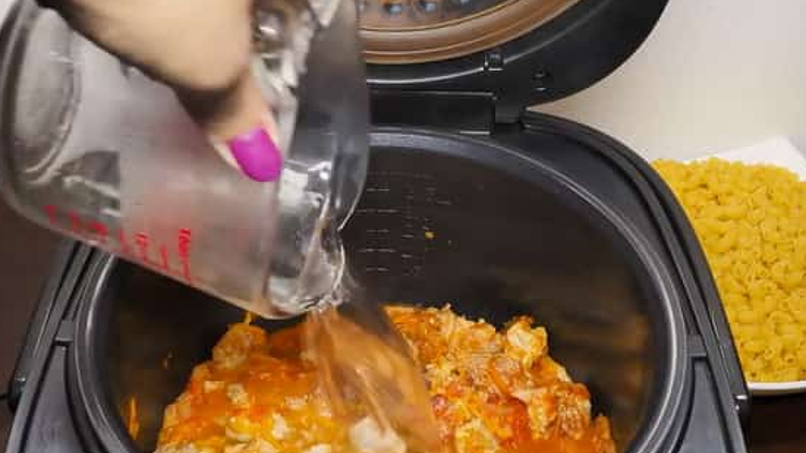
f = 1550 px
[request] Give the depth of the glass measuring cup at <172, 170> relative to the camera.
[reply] I'd estimate 499 mm.
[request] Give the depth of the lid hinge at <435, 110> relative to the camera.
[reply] I'd estimate 709 mm.
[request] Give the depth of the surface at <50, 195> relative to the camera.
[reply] I'd estimate 506 mm.
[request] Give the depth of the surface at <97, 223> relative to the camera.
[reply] I'd estimate 511 mm.
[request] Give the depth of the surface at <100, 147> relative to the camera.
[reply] I'd estimate 503 mm.
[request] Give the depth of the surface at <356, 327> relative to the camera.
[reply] I'd estimate 692 mm.
